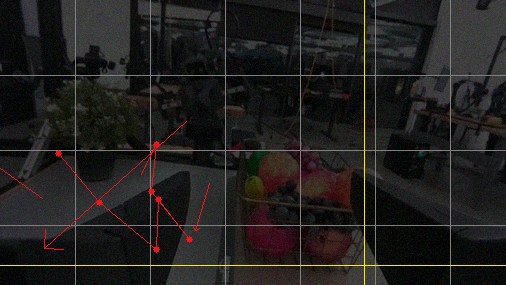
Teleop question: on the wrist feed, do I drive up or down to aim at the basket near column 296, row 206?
down
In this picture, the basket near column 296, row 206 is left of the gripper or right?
right
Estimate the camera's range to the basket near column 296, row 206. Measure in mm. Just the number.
334
